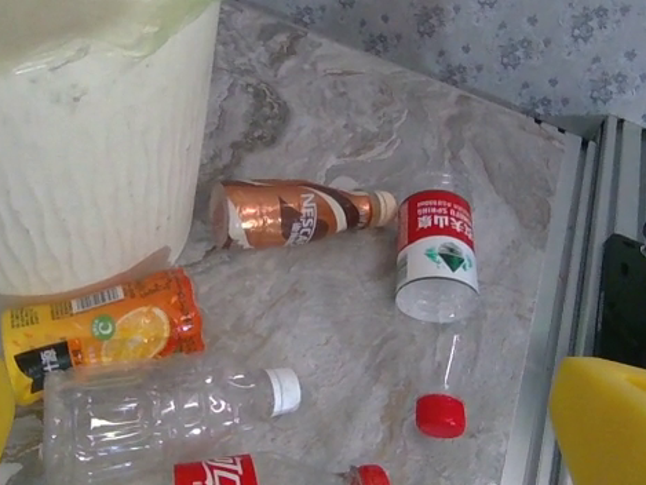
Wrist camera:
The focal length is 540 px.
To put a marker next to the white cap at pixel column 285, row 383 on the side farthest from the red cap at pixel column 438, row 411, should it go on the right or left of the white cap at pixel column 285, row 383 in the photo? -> left
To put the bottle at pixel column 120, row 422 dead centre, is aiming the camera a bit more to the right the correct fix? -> no
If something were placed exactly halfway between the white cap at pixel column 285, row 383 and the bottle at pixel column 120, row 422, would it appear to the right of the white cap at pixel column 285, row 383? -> no
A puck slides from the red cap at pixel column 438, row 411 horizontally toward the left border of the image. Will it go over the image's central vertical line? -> yes
